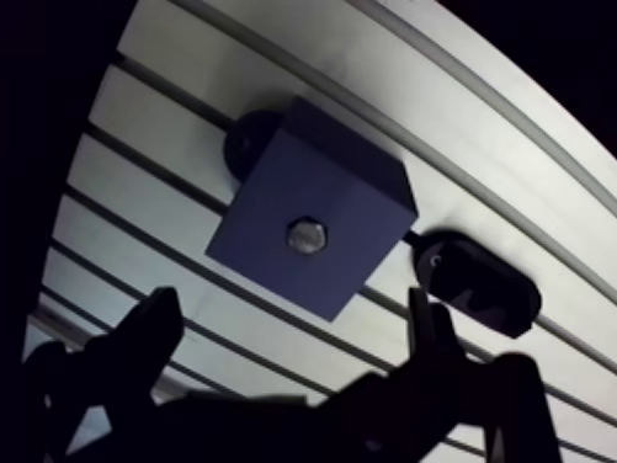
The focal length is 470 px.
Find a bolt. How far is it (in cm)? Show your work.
Position in the image: (307, 237)
Opposite edges: (287, 237), (326, 237)
Size in pixels = 326 − 287 = 39 px
Real size ≈ 1.8 cm
Distance from the camera = focal length × real size / size in pixels = 470 × 1.8 / 39 = 21.7 cm
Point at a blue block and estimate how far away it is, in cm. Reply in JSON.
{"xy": [335, 185], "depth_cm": 20.6}
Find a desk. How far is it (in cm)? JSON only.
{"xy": [522, 185], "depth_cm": 28.5}
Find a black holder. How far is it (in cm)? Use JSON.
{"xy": [478, 283], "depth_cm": 28.6}
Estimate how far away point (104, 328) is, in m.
0.334
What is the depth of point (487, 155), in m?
0.275
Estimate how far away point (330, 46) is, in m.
0.240
